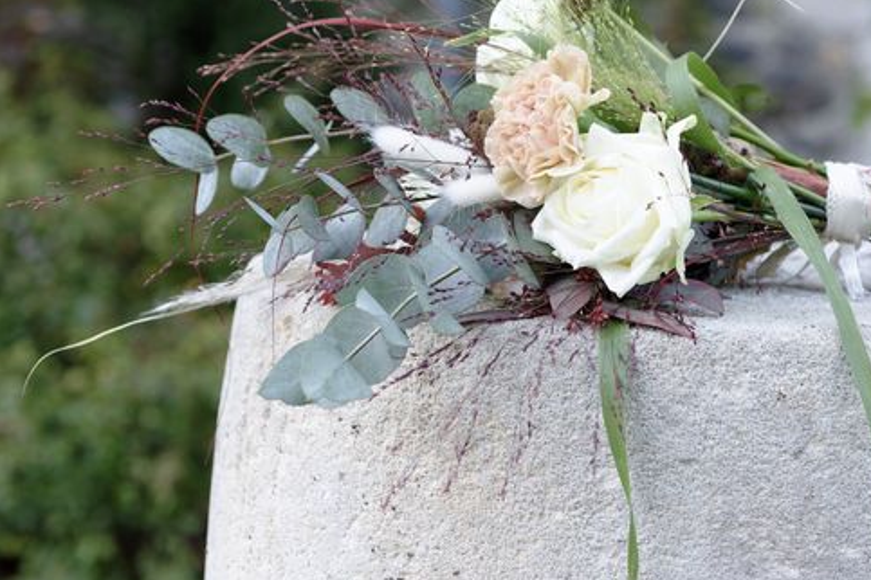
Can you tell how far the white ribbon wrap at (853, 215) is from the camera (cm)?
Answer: Estimated at 92.3 cm.
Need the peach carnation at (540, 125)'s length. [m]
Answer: 0.067 m.
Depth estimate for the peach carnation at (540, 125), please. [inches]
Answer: I'd estimate 33.4 in.
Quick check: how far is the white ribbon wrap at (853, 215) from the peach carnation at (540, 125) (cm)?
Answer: ~16.0 cm
